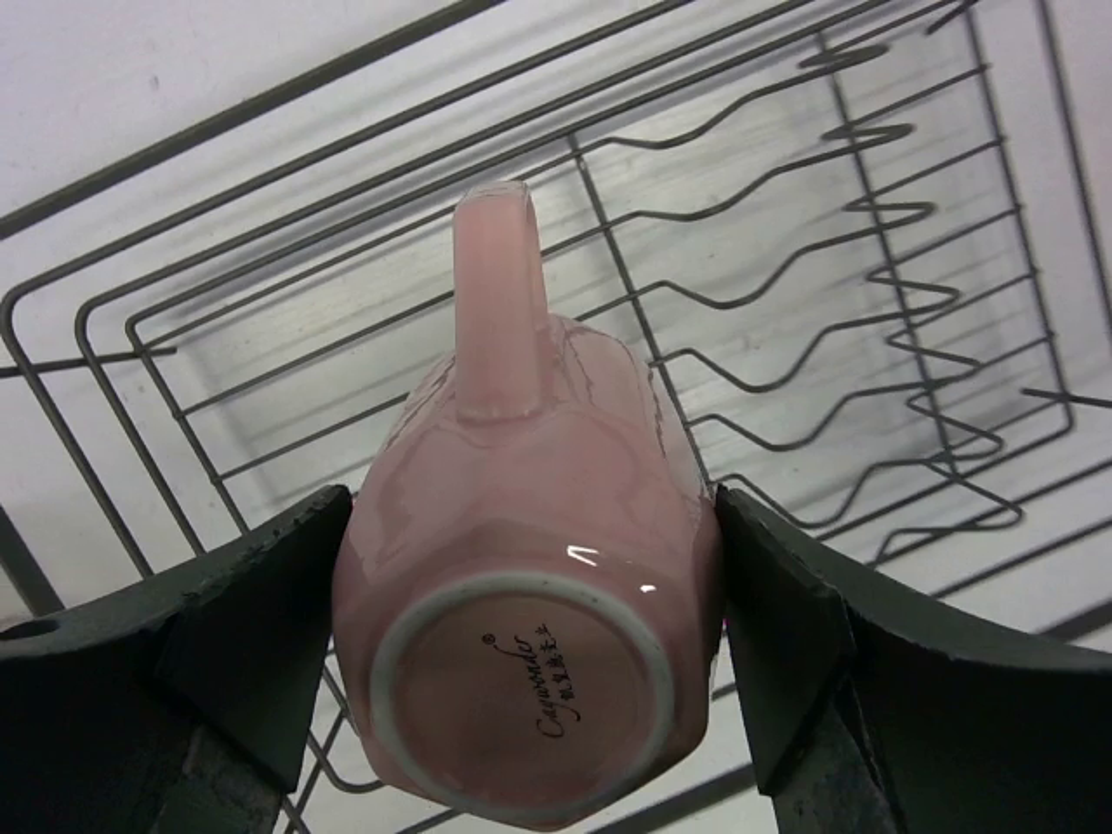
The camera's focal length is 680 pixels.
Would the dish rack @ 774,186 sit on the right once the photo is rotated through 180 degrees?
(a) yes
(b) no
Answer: b
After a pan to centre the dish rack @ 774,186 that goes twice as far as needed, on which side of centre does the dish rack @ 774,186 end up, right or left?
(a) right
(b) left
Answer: b
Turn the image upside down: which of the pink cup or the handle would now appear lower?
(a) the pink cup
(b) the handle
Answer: b
